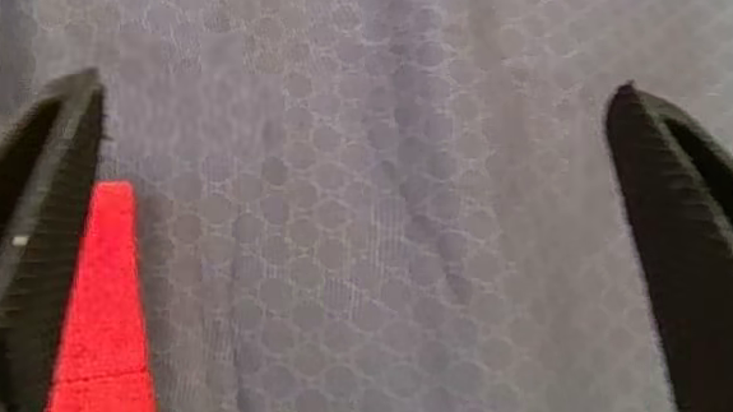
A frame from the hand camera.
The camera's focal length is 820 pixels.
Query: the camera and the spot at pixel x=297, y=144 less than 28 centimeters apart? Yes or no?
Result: yes
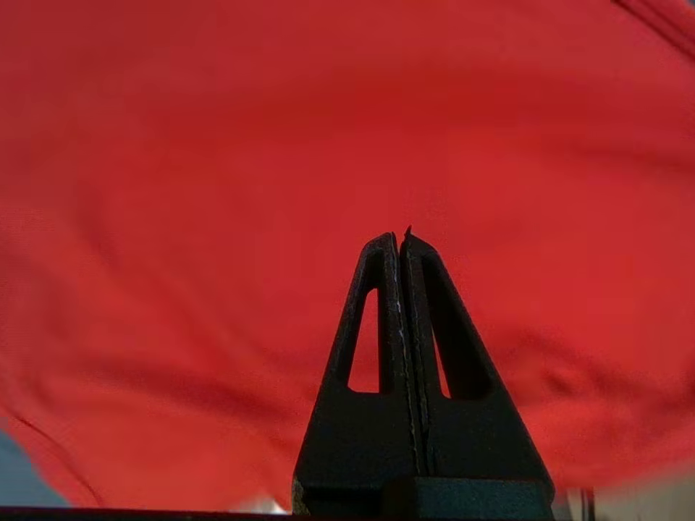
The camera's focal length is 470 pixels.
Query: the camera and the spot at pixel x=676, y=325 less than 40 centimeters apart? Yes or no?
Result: yes
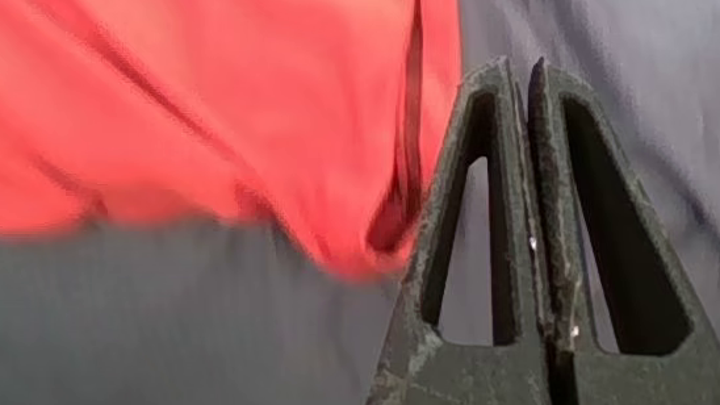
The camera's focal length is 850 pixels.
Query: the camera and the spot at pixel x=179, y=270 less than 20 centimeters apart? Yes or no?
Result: no
